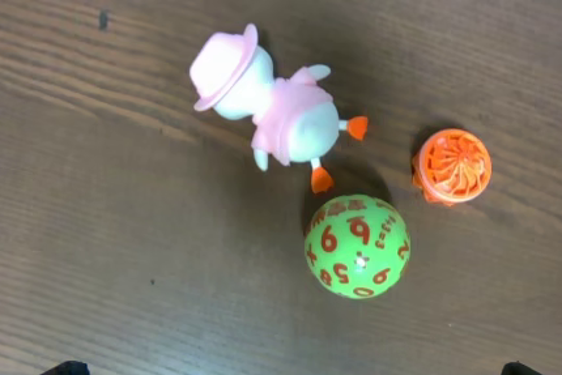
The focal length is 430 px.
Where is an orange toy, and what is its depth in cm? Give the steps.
Position in the image: (454, 167)
Edges: (414, 167), (490, 167)
Span in the image = 490 − 414 = 76 px
Real span ≈ 5.4 cm
Depth = focal length × real span / span in the image = 430 × 5.4 / 76 = 30.6 cm
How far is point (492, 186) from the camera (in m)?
0.323
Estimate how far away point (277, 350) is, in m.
0.296
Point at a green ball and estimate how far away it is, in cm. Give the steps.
Position in the image: (357, 242)
Edges: (305, 246), (409, 246)
Span in the image = 409 − 305 = 104 px
Real span ≈ 6.3 cm
Depth = focal length × real span / span in the image = 430 × 6.3 / 104 = 26.0 cm
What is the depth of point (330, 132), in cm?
28.3
